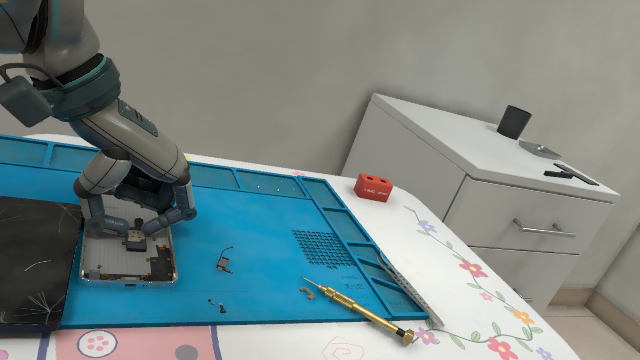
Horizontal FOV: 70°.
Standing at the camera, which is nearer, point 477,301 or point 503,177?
point 477,301

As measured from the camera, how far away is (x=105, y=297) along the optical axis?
0.359 metres

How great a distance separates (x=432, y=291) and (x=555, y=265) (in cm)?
70.2

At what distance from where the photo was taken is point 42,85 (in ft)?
1.116

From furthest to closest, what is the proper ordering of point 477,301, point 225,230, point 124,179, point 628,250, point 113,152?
point 628,250 > point 477,301 > point 225,230 > point 124,179 > point 113,152

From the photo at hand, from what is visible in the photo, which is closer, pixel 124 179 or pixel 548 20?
pixel 124 179

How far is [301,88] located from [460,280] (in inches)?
26.10

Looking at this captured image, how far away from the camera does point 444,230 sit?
0.712 m

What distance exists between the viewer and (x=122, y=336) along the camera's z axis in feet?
1.100

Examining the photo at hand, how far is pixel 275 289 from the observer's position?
17.25 inches

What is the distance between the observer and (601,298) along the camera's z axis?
208.6cm

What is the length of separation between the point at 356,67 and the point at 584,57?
2.526 feet

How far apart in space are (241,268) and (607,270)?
2172mm

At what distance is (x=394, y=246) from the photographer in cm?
60.7

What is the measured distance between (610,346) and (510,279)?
1233 mm

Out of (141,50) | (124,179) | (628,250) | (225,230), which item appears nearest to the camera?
(124,179)

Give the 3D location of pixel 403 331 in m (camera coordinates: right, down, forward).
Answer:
(0.079, 0.143, 0.432)

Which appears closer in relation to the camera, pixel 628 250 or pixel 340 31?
pixel 340 31

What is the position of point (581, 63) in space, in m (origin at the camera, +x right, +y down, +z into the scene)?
(0.801, -0.357, 1.402)

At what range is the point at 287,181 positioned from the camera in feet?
2.221

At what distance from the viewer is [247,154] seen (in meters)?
1.134

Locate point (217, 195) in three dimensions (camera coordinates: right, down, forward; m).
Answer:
(-0.127, 0.019, 0.565)

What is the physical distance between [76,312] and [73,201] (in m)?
0.156
